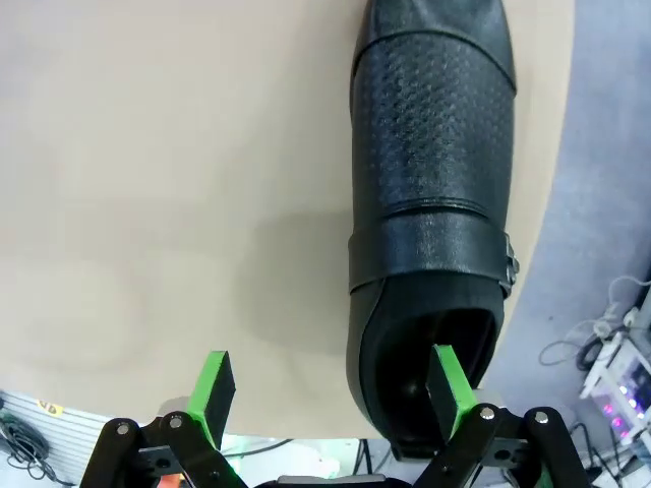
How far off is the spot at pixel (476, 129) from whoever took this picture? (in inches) 5.6 in
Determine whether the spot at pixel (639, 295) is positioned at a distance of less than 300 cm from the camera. yes
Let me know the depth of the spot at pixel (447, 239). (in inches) 5.2 in
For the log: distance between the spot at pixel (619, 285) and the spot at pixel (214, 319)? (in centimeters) 193.9 cm
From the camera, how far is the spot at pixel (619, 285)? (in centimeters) 142.1 cm
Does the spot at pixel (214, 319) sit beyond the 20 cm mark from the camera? yes
